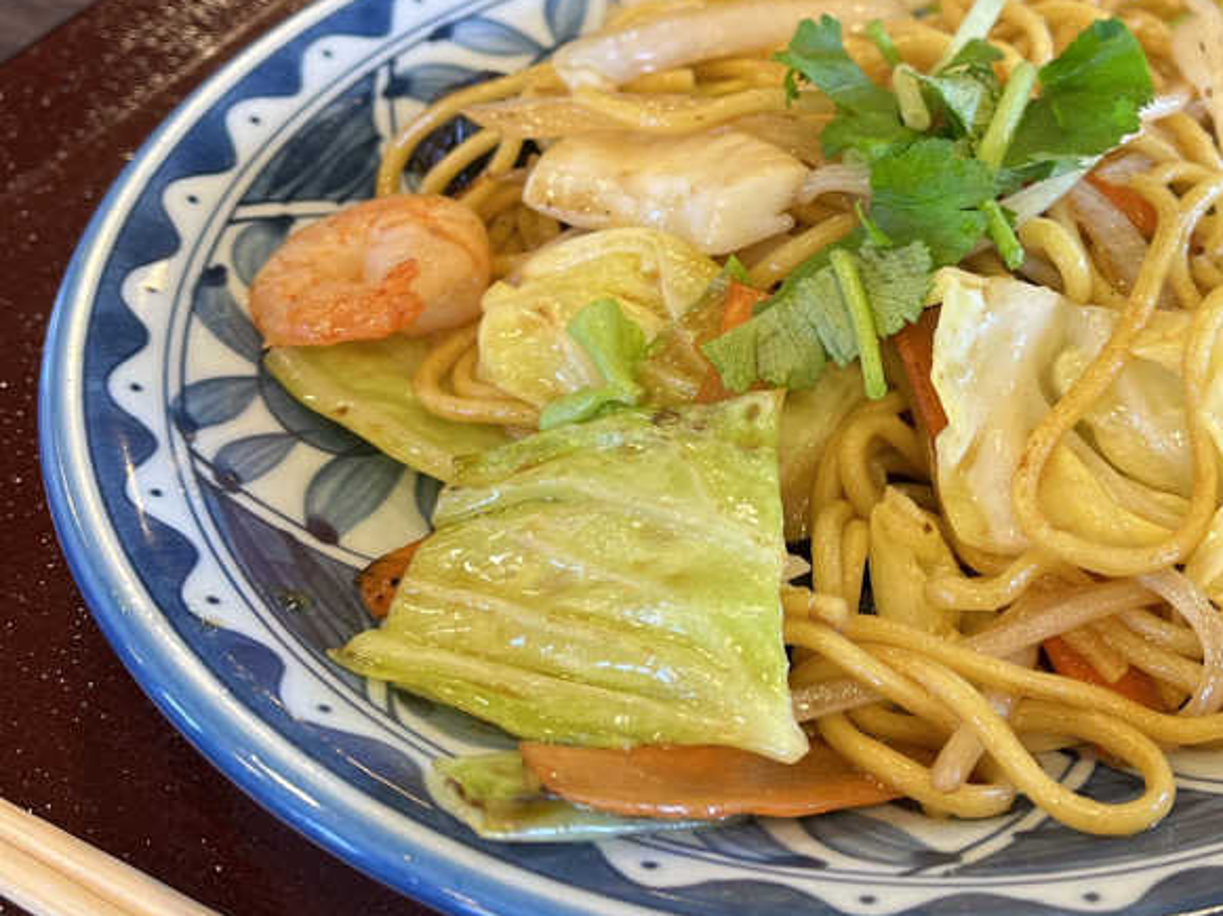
I need the width of the green cabbage wedge located at (607, 586). Answer in centimeters.
5.8 cm
So how long's the carrot slice located at (702, 780)? Answer in centimeters.
4.4 cm
Would you say the green cabbage wedge located at (607, 586) or the sliced onion located at (710, 32) is farther from the camera?
the sliced onion
What distance separates the carrot slice located at (702, 780) from the sliced onion located at (710, 32)? Answer in centimeters.
14.2 cm
